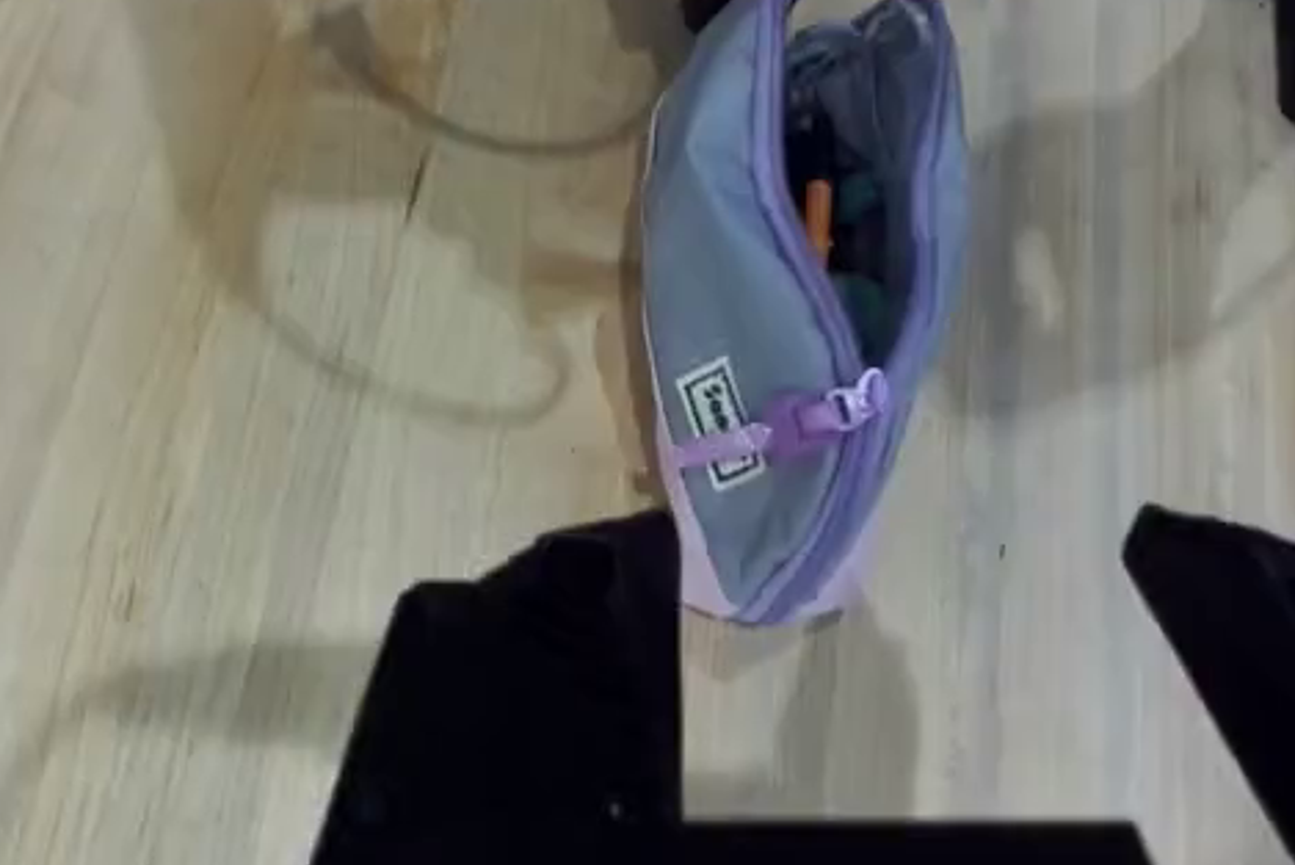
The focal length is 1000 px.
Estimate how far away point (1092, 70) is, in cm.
46.3
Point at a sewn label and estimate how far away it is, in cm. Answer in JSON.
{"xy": [705, 385], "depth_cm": 32.7}
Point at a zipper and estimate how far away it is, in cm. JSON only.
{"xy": [785, 590], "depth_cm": 31.7}
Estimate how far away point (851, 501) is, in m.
0.297
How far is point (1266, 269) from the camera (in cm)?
45.5
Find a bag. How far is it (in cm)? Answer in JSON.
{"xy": [785, 355], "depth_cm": 30.1}
